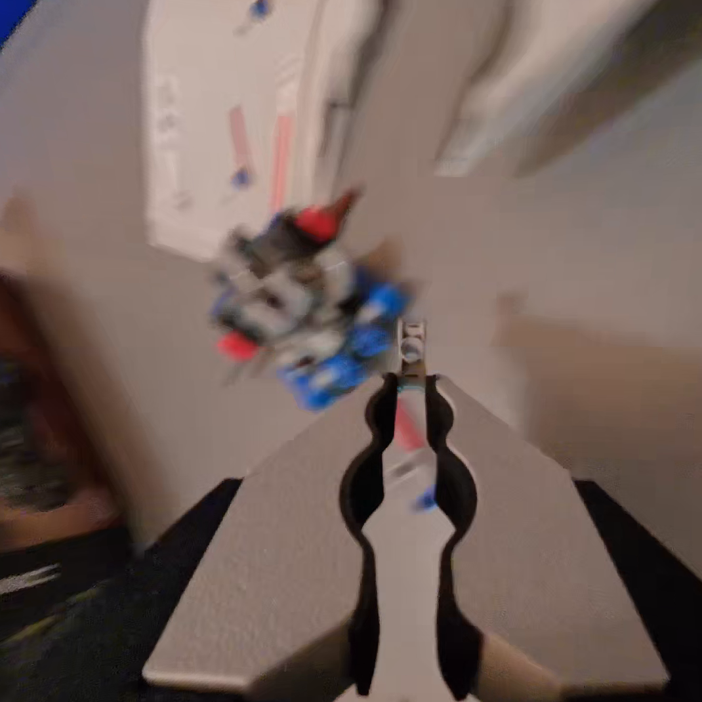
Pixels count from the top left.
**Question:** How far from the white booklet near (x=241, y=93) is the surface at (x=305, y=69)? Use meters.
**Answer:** 0.035 m

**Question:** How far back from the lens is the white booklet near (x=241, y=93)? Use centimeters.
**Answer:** 25.5 cm

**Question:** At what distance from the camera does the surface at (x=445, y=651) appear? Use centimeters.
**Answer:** 7.1 cm

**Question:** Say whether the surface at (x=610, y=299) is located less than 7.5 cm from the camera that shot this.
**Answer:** nope

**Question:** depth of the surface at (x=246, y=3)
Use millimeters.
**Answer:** 251 mm

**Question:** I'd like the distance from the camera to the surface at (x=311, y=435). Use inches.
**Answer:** 4.3 in

